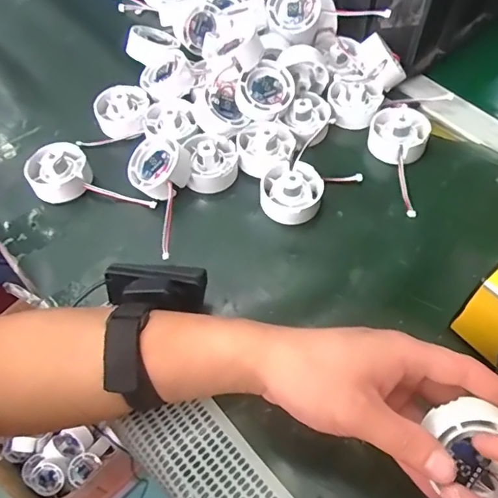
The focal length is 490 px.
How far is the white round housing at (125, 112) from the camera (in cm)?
49.9
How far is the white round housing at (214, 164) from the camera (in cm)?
46.2
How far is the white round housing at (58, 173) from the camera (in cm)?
46.0
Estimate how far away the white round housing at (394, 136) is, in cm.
47.4
